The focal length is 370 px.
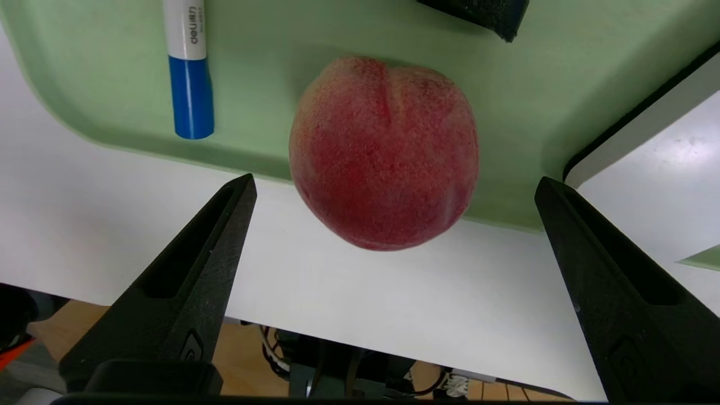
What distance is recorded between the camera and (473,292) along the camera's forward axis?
0.223 meters

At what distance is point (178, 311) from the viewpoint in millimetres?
69

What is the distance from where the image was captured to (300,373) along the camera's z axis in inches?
15.87

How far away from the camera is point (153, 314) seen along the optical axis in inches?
2.68

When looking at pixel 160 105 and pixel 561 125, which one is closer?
pixel 561 125

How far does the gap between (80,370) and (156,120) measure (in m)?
0.161

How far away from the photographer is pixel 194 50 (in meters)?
0.153

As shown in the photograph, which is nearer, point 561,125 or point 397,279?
point 561,125

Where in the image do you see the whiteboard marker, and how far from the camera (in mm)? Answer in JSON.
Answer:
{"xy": [189, 67], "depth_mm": 156}

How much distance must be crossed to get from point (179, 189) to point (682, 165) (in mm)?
240

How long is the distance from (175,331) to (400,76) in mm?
97

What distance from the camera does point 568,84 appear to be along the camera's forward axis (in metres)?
0.148

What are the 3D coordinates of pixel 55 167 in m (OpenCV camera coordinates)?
(-0.190, -0.023, 0.223)

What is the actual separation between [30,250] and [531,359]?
0.375 meters

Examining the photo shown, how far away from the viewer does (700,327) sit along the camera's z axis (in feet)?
0.216

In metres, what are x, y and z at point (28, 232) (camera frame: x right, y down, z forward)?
(-0.243, 0.020, 0.262)

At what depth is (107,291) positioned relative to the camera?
0.945 feet

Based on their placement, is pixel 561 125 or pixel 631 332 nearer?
pixel 631 332
